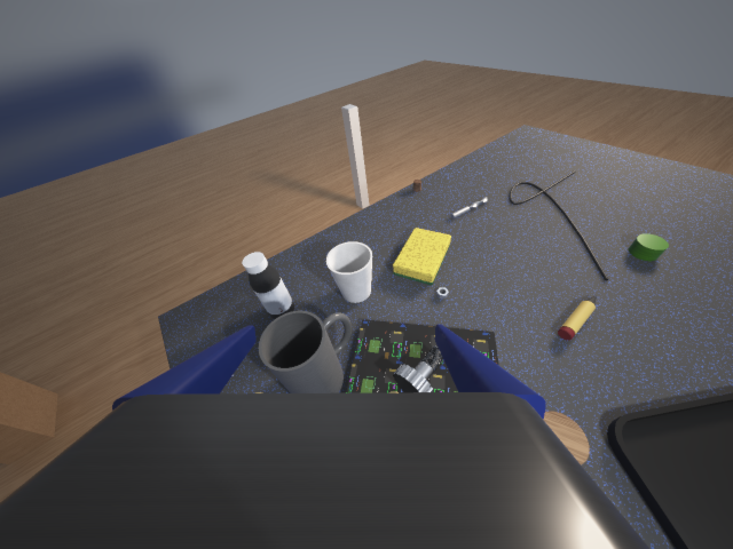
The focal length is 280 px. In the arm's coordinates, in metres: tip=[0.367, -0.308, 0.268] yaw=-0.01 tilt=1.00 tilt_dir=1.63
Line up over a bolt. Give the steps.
Bolt: pixel (416, 379)
Going straight down, the gripper lands at: (381, 443)
Error right in the image ~ 0.045 m
Error up in the image ~ 0.047 m
Image right, in the arm's axes = (cos(yaw), sin(yaw)) = (cos(-0.01), sin(-0.01)) = (1.000, -0.010)
Image up, in the arm's axes = (-sin(yaw), cos(yaw)) = (0.010, 1.000)
Move = error right * image right + error up * image up = 0.045 * (1.000, -0.010) + 0.047 * (0.010, 1.000) = (0.045, 0.047) m
New position = tip + move = (0.367, -0.308) + (0.045, 0.047) = (0.412, -0.261) m
Length of the move = sqrt(0.045**2 + 0.047**2) = 0.065 m
Lined up to begin with (within 0.02 m)? 0.065 >= 0.02, so no
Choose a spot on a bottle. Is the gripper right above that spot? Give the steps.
Bottle: pixel (268, 285)
Going straight down, the gripper lands at: (381, 443)
Error right in the image ~ -0.146 m
Error up in the image ~ 0.183 m
Image right, in the arm's axes = (cos(yaw), sin(yaw)) = (cos(-0.01), sin(-0.01)) = (1.000, -0.010)
Image up, in the arm's axes = (-sin(yaw), cos(yaw)) = (0.010, 1.000)
Move = error right * image right + error up * image up = -0.146 * (1.000, -0.010) + 0.183 * (0.010, 1.000) = (-0.144, 0.184) m
New position = tip + move = (0.367, -0.308) + (-0.144, 0.184) = (0.223, -0.124) m
Length of the move = sqrt((-0.144)**2 + 0.184**2) = 0.234 m
Lined up (within 0.02 m)? 0.234 >= 0.02, so no
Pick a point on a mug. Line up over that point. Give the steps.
Mug: pixel (298, 345)
Going straight down, the gripper lands at: (381, 443)
Error right in the image ~ -0.100 m
Error up in the image ~ 0.105 m
Image right, in the arm's axes = (cos(yaw), sin(yaw)) = (cos(-0.01), sin(-0.01)) = (1.000, -0.010)
Image up, in the arm's axes = (-sin(yaw), cos(yaw)) = (0.010, 1.000)
Move = error right * image right + error up * image up = -0.100 * (1.000, -0.010) + 0.105 * (0.010, 1.000) = (-0.099, 0.106) m
New position = tip + move = (0.367, -0.308) + (-0.099, 0.106) = (0.268, -0.202) m
Length of the move = sqrt((-0.099)**2 + 0.106**2) = 0.145 m
Lined up to begin with (within 0.02 m)? 0.145 >= 0.02, so no
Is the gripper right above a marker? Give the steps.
Marker: pixel (577, 319)
Going straight down, the gripper lands at: (381, 443)
Error right in the image ~ 0.274 m
Error up in the image ~ 0.133 m
Image right, in the arm's axes = (cos(yaw), sin(yaw)) = (cos(-0.01), sin(-0.01)) = (1.000, -0.010)
Image up, in the arm's axes = (-sin(yaw), cos(yaw)) = (0.010, 1.000)
Move = error right * image right + error up * image up = 0.274 * (1.000, -0.010) + 0.133 * (0.010, 1.000) = (0.275, 0.130) m
New position = tip + move = (0.367, -0.308) + (0.275, 0.130) = (0.642, -0.178) m
Length of the move = sqrt(0.275**2 + 0.130**2) = 0.304 m
Lined up (within 0.02 m)? 0.304 >= 0.02, so no
